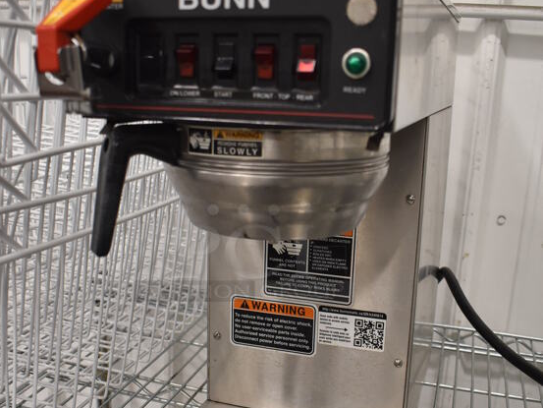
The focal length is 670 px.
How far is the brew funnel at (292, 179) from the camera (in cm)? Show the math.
Opposite edges: (166, 167), (386, 174)
True size: about 17.7 cm
Size in pixels = sqrt((386 - 166)^2 + (174 - 167)^2) = 220 px
Depth = focal length * true size / size in pixels = 670 * 17.7 / 220 = 53.9 cm
